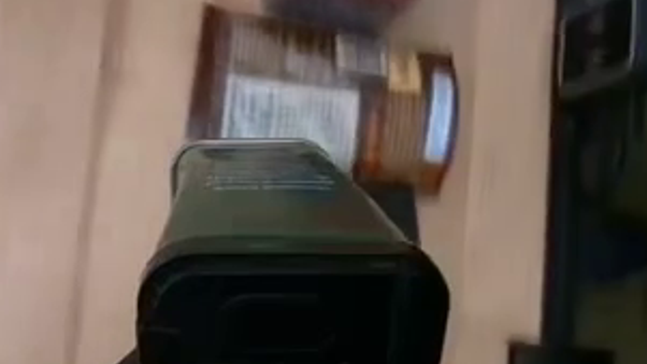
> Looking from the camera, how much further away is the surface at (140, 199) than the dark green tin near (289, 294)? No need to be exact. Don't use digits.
Two hundred thirty-two millimetres.
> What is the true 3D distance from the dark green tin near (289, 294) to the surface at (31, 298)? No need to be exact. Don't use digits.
Two hundred forty-two millimetres.
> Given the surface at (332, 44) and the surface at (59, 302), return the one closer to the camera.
The surface at (59, 302).
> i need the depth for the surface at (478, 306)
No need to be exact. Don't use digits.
Three hundred fifty-eight millimetres.
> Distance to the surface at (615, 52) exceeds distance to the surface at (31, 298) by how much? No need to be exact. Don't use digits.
Eighty-two millimetres.
